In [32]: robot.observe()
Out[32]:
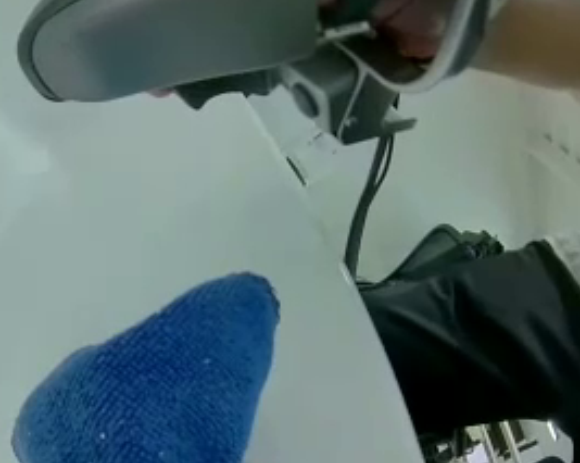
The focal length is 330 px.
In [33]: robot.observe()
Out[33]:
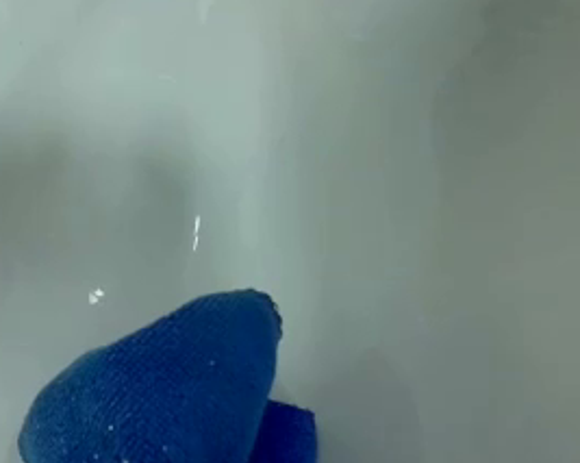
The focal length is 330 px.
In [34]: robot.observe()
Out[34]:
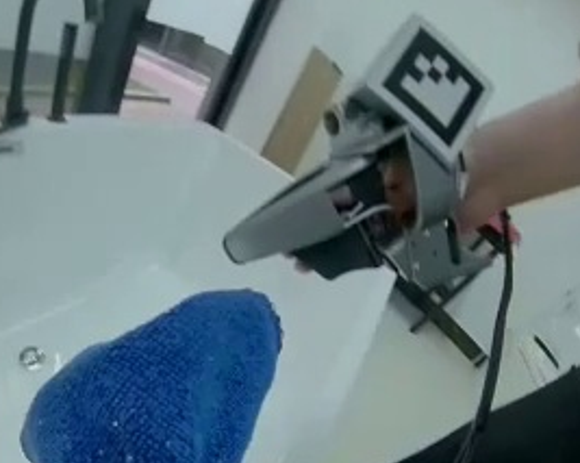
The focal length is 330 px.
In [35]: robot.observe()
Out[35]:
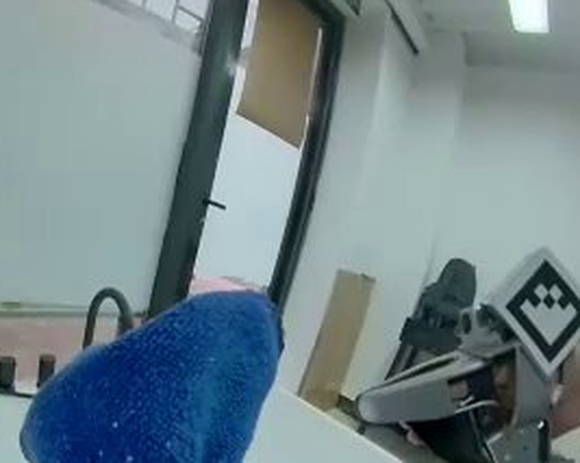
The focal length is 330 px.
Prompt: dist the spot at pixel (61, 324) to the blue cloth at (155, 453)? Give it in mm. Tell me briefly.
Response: The distance is about 1330 mm.

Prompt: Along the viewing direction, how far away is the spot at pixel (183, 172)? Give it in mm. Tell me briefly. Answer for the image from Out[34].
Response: That's 971 mm.

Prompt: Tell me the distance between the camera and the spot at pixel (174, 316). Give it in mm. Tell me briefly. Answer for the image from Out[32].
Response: The depth is 77 mm.

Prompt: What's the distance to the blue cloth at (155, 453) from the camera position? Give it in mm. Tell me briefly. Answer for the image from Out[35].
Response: The depth is 60 mm.

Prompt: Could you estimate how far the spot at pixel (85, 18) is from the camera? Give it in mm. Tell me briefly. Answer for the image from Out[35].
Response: 996 mm.

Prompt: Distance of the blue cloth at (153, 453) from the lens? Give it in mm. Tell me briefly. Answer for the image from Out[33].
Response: About 58 mm.

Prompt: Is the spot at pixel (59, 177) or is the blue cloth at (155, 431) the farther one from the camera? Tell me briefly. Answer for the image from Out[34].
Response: The spot at pixel (59, 177), by depth.

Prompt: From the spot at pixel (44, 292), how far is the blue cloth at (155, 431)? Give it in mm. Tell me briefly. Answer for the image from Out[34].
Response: Just about 797 mm.

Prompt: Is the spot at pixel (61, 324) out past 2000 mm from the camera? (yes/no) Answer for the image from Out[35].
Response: No.

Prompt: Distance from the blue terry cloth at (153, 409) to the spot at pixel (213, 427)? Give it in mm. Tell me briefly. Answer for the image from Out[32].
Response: They're about 17 mm apart.

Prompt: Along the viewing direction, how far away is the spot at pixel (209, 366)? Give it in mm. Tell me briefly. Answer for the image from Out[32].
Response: Depth: 76 mm.

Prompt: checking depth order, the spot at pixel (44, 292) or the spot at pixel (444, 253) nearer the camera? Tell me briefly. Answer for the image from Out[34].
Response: Looks like the spot at pixel (444, 253).

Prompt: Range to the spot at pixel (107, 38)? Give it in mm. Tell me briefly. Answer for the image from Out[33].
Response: It's 182 mm away.

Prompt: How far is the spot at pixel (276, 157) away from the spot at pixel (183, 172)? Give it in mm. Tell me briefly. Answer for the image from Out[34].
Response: ~1176 mm

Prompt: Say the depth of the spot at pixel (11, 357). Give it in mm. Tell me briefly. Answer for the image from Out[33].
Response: It's 82 mm away.

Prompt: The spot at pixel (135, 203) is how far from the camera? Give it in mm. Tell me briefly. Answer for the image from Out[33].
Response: 149 mm or so.

